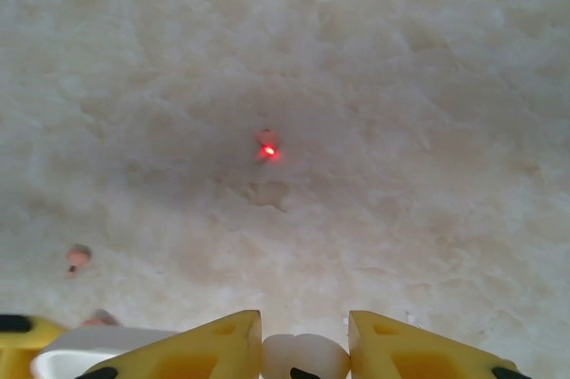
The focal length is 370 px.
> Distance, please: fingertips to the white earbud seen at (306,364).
Approximately 0.9 cm.
